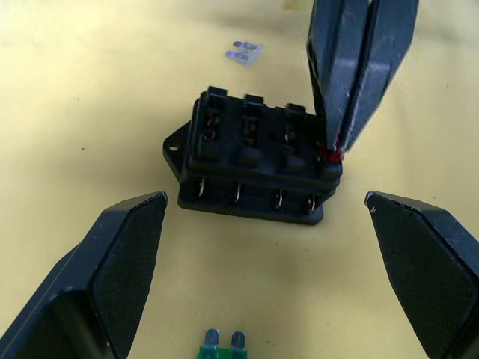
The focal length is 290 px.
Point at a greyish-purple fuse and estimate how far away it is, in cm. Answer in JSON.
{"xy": [245, 52], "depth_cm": 17.8}
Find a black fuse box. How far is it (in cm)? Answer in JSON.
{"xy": [251, 161], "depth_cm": 11.3}
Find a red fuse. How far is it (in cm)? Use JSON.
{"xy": [338, 156], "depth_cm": 11.1}
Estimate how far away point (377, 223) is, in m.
0.095
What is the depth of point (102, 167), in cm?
13.6
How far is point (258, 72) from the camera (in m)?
0.169
